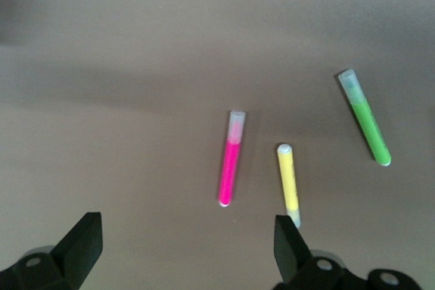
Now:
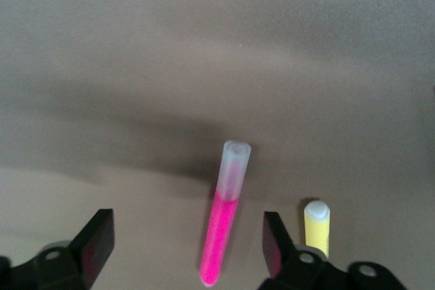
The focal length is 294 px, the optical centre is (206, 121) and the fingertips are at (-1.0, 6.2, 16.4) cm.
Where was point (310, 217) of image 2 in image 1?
[281, 152]
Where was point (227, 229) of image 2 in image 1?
[235, 162]
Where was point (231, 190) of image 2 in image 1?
[236, 137]
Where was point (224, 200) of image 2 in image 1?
[232, 144]
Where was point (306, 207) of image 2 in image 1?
[278, 147]
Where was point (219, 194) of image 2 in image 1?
[229, 140]
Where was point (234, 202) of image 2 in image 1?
[239, 144]
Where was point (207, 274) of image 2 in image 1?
[223, 198]
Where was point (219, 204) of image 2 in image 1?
[230, 147]
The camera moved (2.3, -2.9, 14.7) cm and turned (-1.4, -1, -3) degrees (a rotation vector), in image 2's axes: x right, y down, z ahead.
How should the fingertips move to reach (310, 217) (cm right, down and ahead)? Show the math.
Same point in image 1: (281, 152)
Lens distortion: small
Without the rotation = (281, 152) rotated by (1.4, 1, 3) degrees = (285, 149)
Disparity in y = 149 - 217 = -68 px
Pixels from centre = 149 - 121 = 28 px
Depth = (focal length · move down - pixels from centre · move ahead) / disparity = (294 · (-2.9) - 28 · 14.7) / (-68) = (-852.6 - 411.6) / (-68) = -1264.2 / (-68) = 18.6 cm
Right of the camera = (x - centre x) · depth / focal length = (310 - 206) · 18.6 / 294 = 6.6 cm
Down from the camera = (y - centre y) · depth / focal length = (217 - 121) · 18.6 / 294 = 6.1 cm
Offset = (right, down, depth) - fingertips = (6.6, 6.1, 18.6) - (-1.0, 6.2, 16.4) = (7.6, -0.1, 2.2) cm
Between the fingers? no
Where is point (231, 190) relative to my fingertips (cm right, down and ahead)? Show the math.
Same point in image 1: (236, 137)
Lens distortion: small
Without the rotation = (236, 137) rotated by (1.4, 1, 3) degrees = (240, 132)
Disparity in y = 132 - 190 = -58 px
Pixels from centre = 132 - 121 = 11 px
Depth = (focal length · move down - pixels from centre · move ahead) / disparity = (294 · (-2.9) - 11 · 14.7) / (-58) = (-852.6 - 161.7) / (-58) = -1014.3 / (-58) = 17.5 cm
Right of the camera = (x - centre x) · depth / focal length = (231 - 206) · 17.5 / 294 = 1.5 cm
Down from the camera = (y - centre y) · depth / focal length = (190 - 121) · 17.5 / 294 = 4.1 cm
Offset = (right, down, depth) - fingertips = (1.5, 4.1, 17.5) - (-1.0, 6.2, 16.4) = (2.5, -2.1, 1.1) cm
Between the fingers? no
